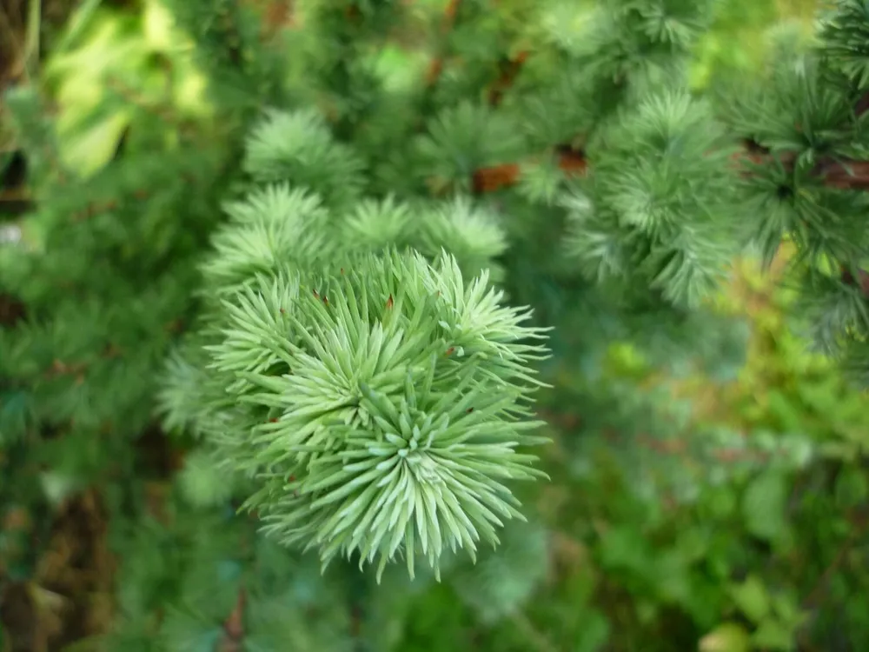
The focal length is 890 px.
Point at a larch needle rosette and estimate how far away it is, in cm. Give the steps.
Location: (384, 406)
Endpoints: (251, 286), (522, 518)
Size in the image = √((522 - 251)² + (518 - 286)²) = 357 px
Physical size ≈ 6.0 cm
Depth = focal length · physical size / size in the image = 890 · 6.0 / 357 = 15.0 cm
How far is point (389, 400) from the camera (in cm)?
14.5
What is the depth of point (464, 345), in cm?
15.5
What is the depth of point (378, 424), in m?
0.14
